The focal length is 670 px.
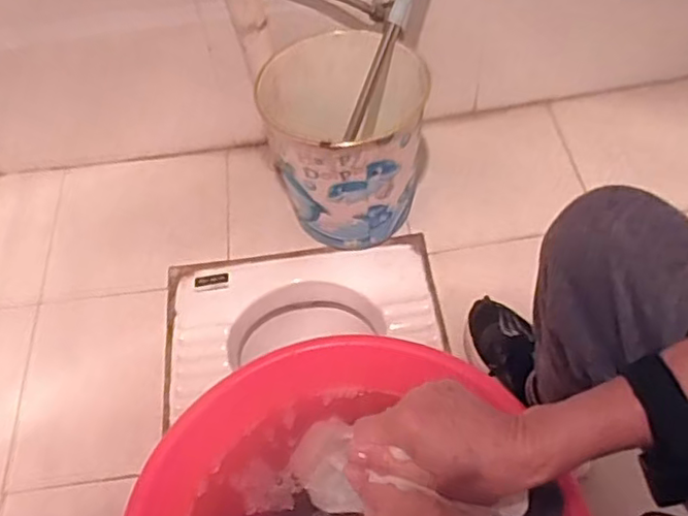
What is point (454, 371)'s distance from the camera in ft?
2.653

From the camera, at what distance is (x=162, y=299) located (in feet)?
3.581

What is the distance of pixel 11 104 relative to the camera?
3.938 feet

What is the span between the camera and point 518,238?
114.8cm

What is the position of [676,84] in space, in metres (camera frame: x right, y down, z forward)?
(0.652, -0.341, 1.304)

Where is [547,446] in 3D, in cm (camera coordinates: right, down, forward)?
(12.9, 12.0, 42.1)

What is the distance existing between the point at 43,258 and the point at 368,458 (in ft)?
2.959

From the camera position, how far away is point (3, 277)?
1147 millimetres

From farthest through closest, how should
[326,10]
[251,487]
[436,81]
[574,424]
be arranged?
[436,81] > [326,10] > [251,487] > [574,424]

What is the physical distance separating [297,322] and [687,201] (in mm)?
713

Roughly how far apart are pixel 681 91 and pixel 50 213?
4.008ft

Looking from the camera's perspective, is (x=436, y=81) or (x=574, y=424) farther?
(x=436, y=81)

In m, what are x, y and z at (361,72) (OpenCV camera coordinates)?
(0.030, -0.316, 1.137)

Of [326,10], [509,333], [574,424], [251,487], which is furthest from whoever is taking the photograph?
[326,10]

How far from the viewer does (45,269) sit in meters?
1.140

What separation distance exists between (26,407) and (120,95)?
57.4 cm

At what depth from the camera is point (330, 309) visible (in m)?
1.126

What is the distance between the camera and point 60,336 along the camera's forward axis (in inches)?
41.42

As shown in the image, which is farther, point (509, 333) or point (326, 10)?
point (326, 10)

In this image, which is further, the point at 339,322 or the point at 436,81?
the point at 436,81

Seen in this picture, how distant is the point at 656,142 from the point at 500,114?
0.291 metres

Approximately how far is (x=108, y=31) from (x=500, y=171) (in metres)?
0.723

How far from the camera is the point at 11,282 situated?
113.5 centimetres
